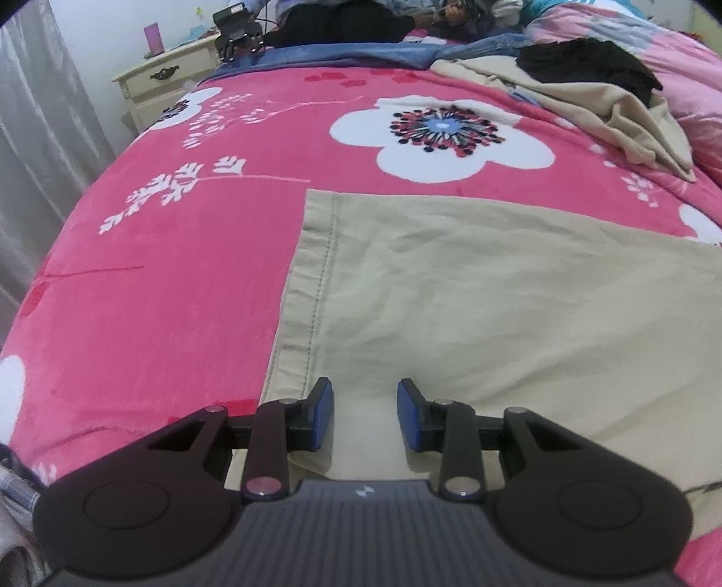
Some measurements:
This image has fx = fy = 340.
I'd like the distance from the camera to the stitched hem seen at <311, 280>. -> 17.8 cm.
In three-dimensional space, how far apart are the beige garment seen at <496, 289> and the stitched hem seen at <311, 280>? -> 10.0 cm.
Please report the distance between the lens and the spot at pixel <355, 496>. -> 6.0 cm.
